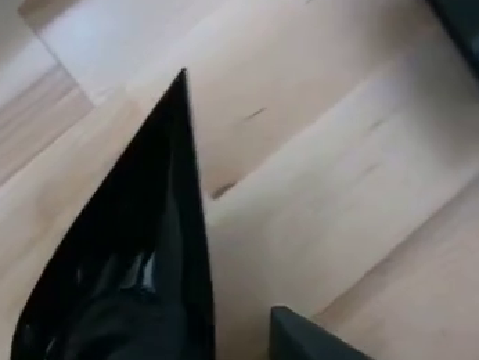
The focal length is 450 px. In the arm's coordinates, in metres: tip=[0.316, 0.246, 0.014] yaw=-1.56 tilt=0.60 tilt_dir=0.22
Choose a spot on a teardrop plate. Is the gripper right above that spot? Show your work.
Teardrop plate: pixel (126, 305)
Spot straight below the gripper: (232, 324)
Gap right in the picture: about -0.023 m
Gap up in the picture: about 0.003 m
Picture right, in the arm's axes = (cos(yaw), sin(yaw)) = (cos(-1.56), sin(-1.56)) = (0.011, -1.000)
Picture up, in the arm's axes = (-sin(yaw), cos(yaw)) = (1.000, 0.011)
Move = gap right * picture right + gap up * picture up = -0.023 * (0.011, -1.000) + 0.003 * (1.000, 0.011) = (0.003, 0.023) m
Target = tip + move = (0.316, 0.246) + (0.003, 0.023) = (0.319, 0.269) m
Length of the move = sqrt(0.003^2 + 0.023^2) = 0.023 m
Lined up (within 0.02 m)? 0.023 >= 0.02, so no
